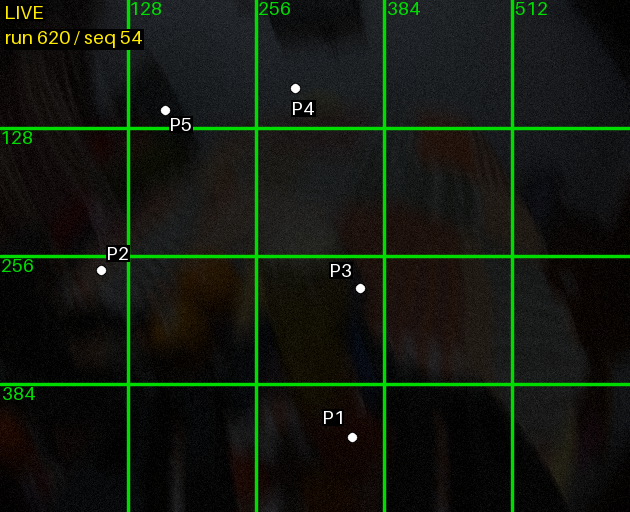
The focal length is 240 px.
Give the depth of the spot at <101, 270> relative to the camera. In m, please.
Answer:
0.304 m.
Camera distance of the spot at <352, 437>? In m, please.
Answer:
0.122 m.
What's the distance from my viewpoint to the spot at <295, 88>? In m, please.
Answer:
1.001 m.
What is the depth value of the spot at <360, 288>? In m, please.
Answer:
0.217 m.
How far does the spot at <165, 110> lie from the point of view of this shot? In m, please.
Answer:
1.089 m.
